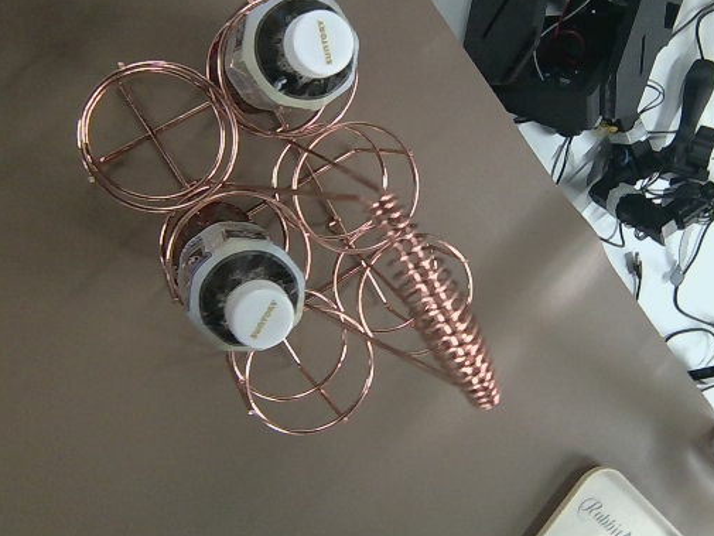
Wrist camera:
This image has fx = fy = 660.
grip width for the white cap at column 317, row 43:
3.9 centimetres
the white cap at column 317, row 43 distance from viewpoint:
35.7 centimetres
